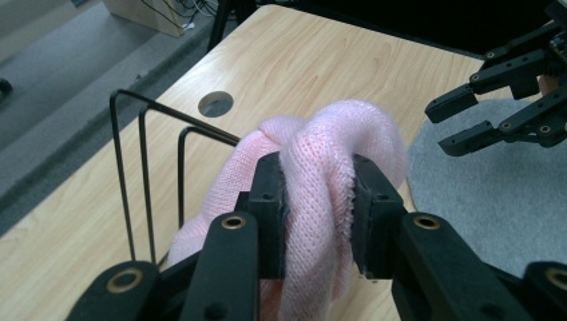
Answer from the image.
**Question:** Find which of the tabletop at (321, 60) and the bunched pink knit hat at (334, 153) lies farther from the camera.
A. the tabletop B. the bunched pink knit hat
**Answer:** A.

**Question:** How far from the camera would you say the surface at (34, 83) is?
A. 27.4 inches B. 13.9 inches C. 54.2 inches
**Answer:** C.

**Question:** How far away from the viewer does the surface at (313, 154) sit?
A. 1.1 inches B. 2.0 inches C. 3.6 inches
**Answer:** C.

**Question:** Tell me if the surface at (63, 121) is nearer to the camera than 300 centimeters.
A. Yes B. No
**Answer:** A.

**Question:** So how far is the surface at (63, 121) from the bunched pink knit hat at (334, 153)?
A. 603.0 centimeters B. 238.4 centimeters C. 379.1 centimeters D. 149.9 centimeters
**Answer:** D.

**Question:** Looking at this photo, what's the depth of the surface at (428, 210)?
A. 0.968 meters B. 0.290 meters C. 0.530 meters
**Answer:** B.

